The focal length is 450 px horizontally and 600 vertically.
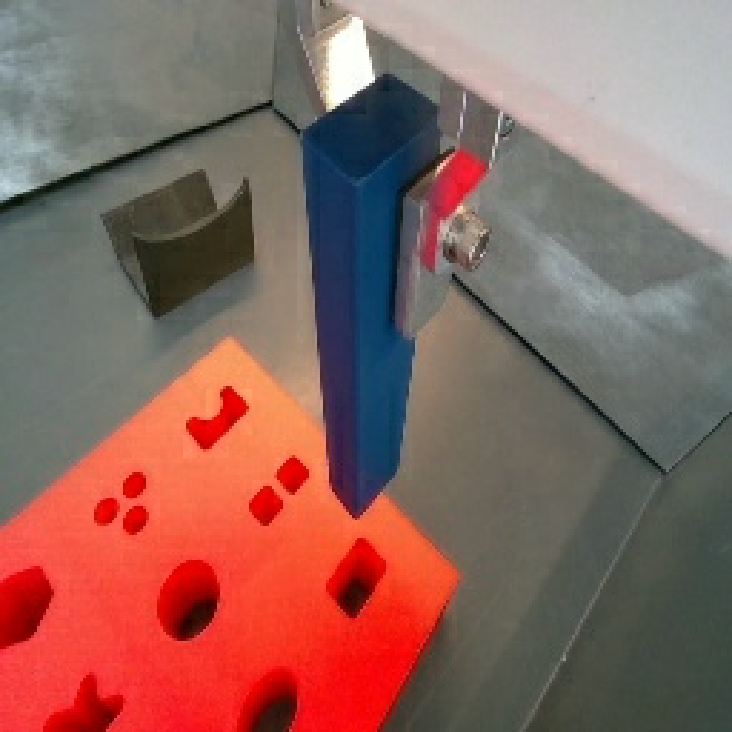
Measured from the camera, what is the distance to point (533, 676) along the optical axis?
0.30 m

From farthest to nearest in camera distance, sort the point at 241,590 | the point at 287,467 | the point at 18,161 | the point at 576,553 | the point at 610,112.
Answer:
the point at 18,161 → the point at 576,553 → the point at 287,467 → the point at 241,590 → the point at 610,112

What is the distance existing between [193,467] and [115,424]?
0.387ft

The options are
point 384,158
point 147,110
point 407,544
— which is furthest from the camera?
point 147,110

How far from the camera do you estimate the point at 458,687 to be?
296mm

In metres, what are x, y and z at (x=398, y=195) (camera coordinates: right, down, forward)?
(0.011, -0.034, 0.118)

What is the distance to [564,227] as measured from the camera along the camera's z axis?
45.7cm

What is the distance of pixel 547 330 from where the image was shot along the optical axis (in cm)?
45.5

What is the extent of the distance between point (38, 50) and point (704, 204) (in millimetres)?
678

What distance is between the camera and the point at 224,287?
0.48 m

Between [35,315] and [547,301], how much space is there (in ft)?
1.68

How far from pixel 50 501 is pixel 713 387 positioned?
1.694ft

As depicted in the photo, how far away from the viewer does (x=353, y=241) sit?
4.81 inches

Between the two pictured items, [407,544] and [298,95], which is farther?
[298,95]

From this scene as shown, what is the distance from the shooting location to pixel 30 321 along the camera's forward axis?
43.0 cm

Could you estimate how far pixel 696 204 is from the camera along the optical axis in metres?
0.06

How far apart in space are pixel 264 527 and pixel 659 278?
386 mm

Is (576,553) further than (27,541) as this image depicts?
Yes

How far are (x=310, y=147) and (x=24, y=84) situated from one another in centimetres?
58.7

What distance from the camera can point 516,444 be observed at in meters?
0.40

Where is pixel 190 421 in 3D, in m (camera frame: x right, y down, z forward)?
(-0.123, 0.029, 0.329)

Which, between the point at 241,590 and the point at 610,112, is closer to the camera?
the point at 610,112

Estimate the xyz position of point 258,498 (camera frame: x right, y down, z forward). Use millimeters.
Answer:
(-67, 66, 305)
